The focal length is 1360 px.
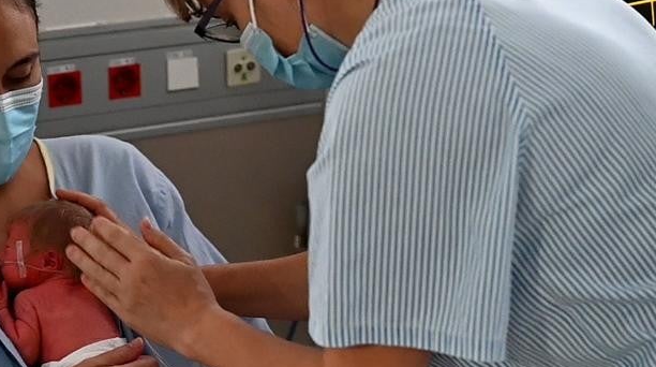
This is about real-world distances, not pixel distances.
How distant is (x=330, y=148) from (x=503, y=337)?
8.7 inches

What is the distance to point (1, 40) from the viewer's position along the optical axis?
1622 millimetres

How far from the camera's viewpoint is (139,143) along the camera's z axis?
239 centimetres

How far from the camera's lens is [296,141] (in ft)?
8.28

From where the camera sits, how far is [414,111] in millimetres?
1168

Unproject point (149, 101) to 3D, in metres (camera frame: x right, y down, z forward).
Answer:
(-0.31, -0.14, 2.37)

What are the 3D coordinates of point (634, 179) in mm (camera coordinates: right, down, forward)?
(280, -3, 1252)

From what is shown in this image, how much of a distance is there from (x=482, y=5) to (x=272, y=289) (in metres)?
0.61

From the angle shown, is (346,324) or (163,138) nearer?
(346,324)

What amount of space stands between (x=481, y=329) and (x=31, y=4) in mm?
808

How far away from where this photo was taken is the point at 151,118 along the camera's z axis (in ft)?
7.80

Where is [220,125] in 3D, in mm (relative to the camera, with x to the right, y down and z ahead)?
(-193, -105, 2439)

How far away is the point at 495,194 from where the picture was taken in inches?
46.3

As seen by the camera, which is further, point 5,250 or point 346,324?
point 5,250

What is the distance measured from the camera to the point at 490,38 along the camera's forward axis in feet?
3.96

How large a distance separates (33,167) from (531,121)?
2.71 feet

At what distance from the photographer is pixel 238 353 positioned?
135 centimetres

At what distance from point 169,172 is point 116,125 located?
0.14 meters

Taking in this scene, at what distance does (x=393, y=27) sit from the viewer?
4.00ft

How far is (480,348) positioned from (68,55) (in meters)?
1.28

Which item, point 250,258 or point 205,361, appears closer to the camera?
point 205,361

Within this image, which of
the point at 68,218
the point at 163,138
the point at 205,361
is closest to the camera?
the point at 205,361

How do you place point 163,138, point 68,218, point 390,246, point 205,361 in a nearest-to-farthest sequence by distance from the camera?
1. point 390,246
2. point 205,361
3. point 68,218
4. point 163,138
